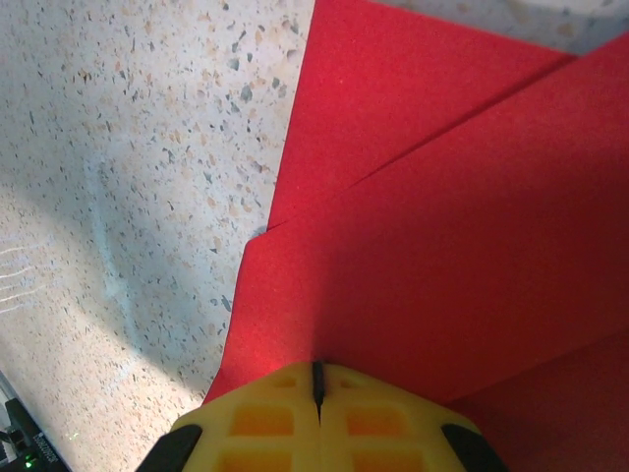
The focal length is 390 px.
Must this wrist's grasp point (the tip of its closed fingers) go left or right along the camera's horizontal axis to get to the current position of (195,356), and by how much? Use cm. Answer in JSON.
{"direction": "left", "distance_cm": 4.3}

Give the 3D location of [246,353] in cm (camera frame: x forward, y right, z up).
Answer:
(11.0, -2.0, -3.3)

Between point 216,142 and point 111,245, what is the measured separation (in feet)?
0.276

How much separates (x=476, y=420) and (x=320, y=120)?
6.4 cm

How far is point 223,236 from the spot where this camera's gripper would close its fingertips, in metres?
0.045

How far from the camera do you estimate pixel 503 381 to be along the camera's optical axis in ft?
0.221

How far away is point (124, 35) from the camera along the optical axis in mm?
108

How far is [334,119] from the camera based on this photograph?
0.237ft

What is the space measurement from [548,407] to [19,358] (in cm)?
43.0

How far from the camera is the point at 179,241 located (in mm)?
119

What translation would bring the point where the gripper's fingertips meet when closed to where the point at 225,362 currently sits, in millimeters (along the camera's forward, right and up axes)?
(25, -29, -3)

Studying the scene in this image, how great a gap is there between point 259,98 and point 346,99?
0.022m

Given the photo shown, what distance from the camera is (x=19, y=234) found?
0.235m

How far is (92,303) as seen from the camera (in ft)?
0.604

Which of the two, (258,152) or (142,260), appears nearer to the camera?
(258,152)

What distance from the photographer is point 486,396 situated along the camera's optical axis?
7.0cm

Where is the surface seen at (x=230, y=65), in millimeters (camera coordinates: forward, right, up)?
(86, -19, 39)

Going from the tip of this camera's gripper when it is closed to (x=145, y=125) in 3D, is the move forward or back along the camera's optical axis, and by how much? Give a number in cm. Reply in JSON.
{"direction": "forward", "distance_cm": 2.0}

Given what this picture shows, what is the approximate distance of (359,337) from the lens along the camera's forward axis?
85 millimetres

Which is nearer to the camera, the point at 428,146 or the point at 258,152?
the point at 428,146

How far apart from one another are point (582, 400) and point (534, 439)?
0.039 feet

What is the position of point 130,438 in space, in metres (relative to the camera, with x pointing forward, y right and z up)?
(0.204, -0.099, -0.106)

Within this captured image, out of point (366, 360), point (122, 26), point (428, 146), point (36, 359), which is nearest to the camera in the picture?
point (428, 146)

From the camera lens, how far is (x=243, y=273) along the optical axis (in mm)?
101

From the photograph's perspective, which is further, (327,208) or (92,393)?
(92,393)

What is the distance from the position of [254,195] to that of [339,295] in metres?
0.031

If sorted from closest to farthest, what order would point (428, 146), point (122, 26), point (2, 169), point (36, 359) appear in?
point (428, 146)
point (122, 26)
point (2, 169)
point (36, 359)
